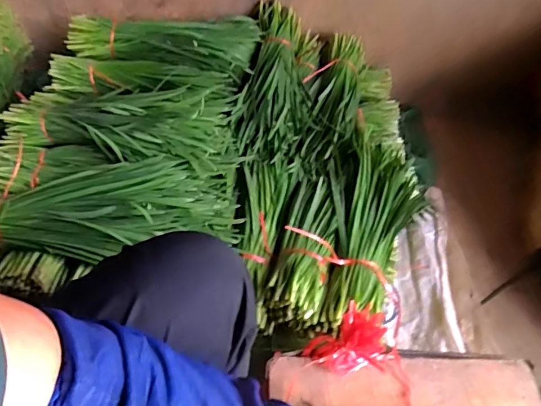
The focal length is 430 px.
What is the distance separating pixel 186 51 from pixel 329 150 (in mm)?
379

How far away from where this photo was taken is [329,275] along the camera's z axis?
0.70 metres

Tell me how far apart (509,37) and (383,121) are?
41.0cm

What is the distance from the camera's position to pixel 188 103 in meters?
0.79

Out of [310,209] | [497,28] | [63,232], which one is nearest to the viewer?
[63,232]

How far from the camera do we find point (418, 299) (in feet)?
2.98

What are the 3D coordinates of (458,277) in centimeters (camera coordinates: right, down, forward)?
(40.4, 15.9, 93.2)

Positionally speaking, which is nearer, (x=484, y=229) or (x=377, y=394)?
(x=377, y=394)

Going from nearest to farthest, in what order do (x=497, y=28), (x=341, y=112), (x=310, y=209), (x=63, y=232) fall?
(x=63, y=232) < (x=310, y=209) < (x=341, y=112) < (x=497, y=28)

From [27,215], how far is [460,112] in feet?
3.69

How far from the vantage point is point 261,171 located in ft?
2.73

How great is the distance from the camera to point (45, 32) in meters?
1.25

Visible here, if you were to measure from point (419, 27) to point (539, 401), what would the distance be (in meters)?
0.90

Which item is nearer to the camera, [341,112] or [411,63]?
[341,112]

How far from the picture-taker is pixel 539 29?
1074 millimetres

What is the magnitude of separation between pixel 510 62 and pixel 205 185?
0.90 metres

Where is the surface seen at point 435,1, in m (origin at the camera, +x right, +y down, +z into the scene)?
(0.410, -0.498, 1.077)

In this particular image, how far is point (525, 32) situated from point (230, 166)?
0.84 metres

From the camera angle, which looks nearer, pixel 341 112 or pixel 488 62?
pixel 341 112

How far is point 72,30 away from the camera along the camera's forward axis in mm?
961

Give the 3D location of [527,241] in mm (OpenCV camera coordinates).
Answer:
(574, 86, 969)

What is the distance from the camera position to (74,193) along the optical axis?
671 millimetres

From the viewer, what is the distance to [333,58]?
1.03m
